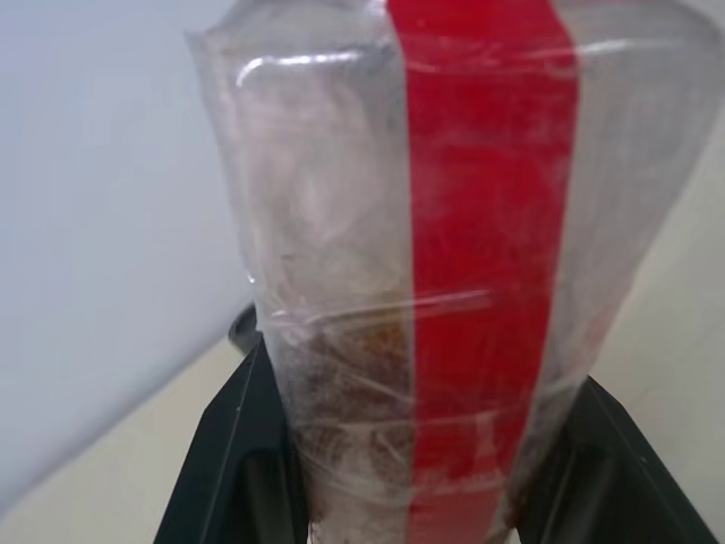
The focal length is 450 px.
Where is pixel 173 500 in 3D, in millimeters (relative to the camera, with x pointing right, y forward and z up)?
(-24, 56, -29)

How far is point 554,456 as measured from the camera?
0.064 m

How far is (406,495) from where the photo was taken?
0.207 feet

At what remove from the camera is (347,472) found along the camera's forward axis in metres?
0.063

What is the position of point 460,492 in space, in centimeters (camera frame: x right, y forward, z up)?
(1.4, 6.3, -3.1)

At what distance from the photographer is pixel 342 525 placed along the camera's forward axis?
6.6cm

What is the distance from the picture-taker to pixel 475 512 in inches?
2.56

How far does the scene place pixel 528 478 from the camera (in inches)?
2.60

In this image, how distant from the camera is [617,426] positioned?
0.066 metres

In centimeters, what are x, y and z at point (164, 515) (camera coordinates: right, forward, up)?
(-2.5, 5.5, -3.1)

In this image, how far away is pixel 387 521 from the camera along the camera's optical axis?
0.064m

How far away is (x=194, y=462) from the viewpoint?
0.193ft
